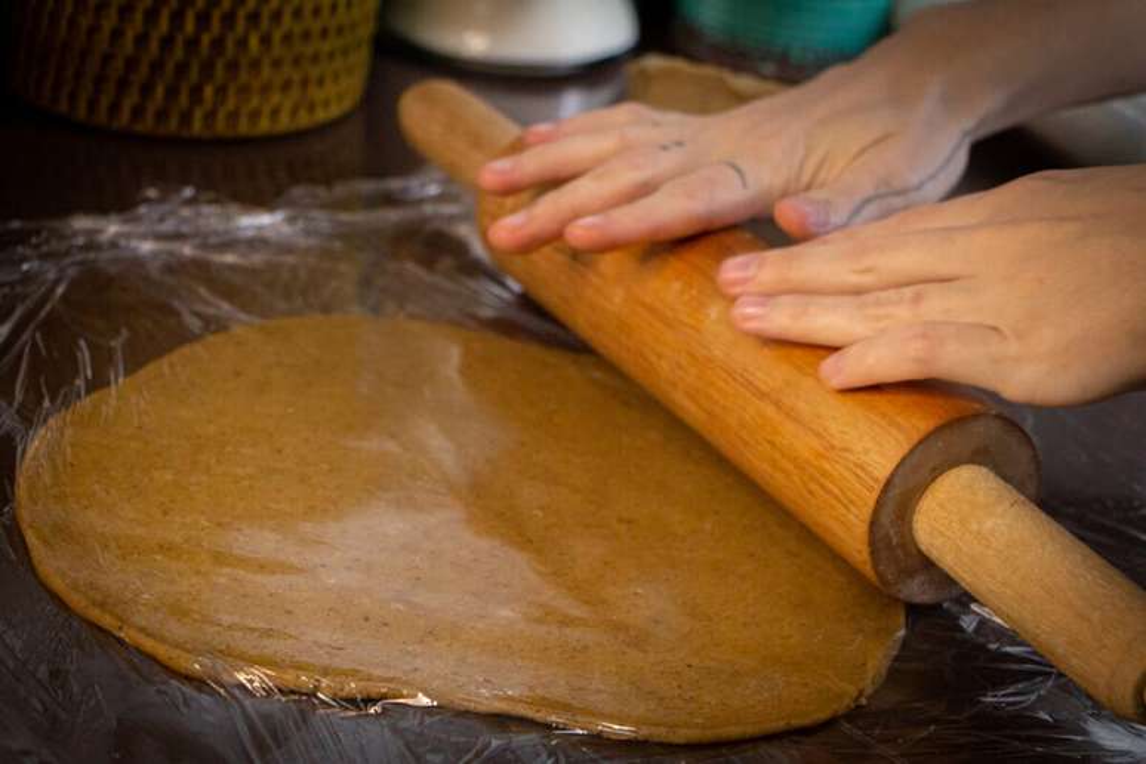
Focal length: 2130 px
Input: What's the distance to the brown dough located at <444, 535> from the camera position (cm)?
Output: Estimated at 67.5 cm.
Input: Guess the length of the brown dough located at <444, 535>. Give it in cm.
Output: close to 28.0 cm
